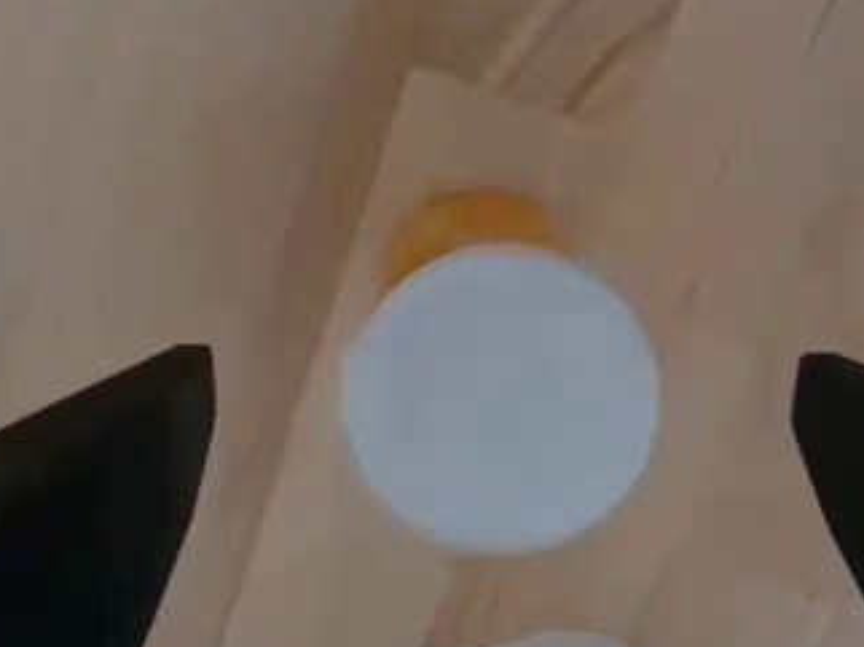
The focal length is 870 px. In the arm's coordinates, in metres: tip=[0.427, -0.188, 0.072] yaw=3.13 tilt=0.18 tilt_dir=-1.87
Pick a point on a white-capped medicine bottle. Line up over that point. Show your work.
White-capped medicine bottle: at (503, 395)
Going straight down, the gripper lands at: (509, 370)
Offset right in the picture ≈ 0.000 m
Offset up in the picture ≈ -0.004 m
Picture right, in the arm's axes = (cos(yaw), sin(yaw)) = (cos(3.13), sin(3.13)) = (-1.000, 0.012)
Picture up, in the arm's axes = (-sin(yaw), cos(yaw)) = (-0.012, -1.000)
Move = offset right × picture right + offset up × picture up = 0.000 × (-1.000, 0.012) + (-0.004) × (-0.012, -1.000) = (0.000, 0.004) m
Target = tip + move = (0.427, -0.188) + (0.000, 0.004) = (0.427, -0.184) m
Length of the move = √(0.000² + 0.004²) = 0.004 m
Lined up before the move (within 0.02 m)? 0.004 < 0.02, so yes
